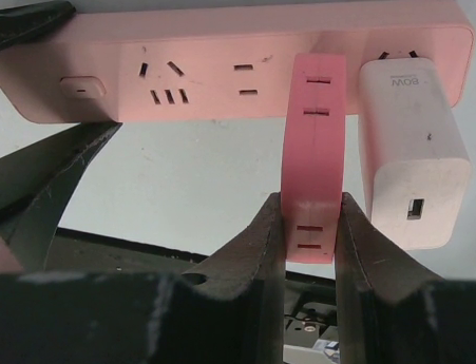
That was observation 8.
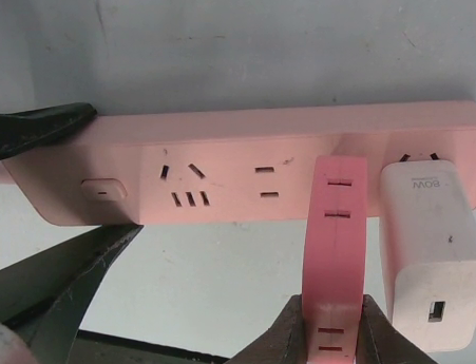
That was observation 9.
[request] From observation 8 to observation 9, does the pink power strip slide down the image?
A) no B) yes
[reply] B)
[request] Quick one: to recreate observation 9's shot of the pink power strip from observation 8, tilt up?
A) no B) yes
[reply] B)
